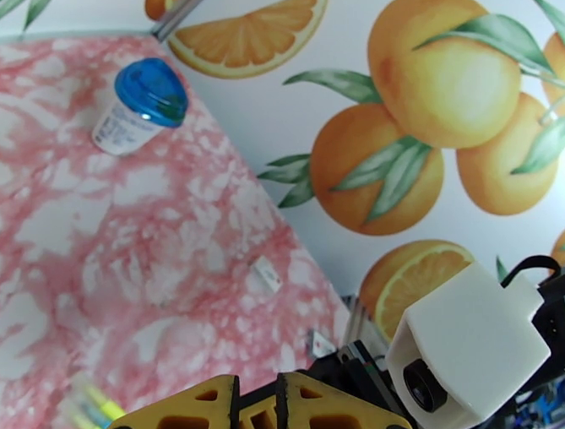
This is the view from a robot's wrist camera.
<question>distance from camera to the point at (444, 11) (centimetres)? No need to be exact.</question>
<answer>50 cm</answer>
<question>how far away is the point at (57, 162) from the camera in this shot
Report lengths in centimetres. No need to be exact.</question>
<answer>33 cm</answer>
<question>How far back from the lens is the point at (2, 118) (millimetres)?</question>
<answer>285 mm</answer>
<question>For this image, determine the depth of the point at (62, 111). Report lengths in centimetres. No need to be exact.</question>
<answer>36 cm</answer>
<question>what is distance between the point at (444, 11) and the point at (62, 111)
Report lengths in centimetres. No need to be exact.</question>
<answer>62 cm</answer>
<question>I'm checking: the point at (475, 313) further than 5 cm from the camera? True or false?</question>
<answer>True</answer>
